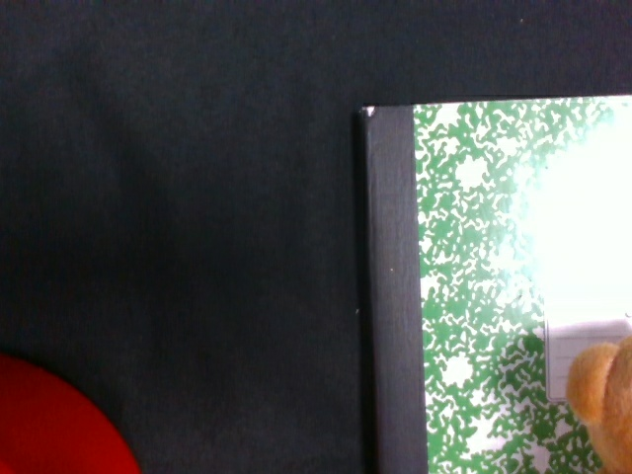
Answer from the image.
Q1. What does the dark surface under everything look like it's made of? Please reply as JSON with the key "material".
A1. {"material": "fabric"}

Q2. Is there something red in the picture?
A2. Yes, in the lower left corner

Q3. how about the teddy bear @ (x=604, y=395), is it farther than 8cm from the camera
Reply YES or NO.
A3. YES

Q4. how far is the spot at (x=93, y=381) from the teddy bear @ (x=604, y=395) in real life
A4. 17.7cm

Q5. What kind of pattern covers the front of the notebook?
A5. green and white marbled speckles

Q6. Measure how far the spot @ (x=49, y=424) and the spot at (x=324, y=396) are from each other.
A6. 9.4cm

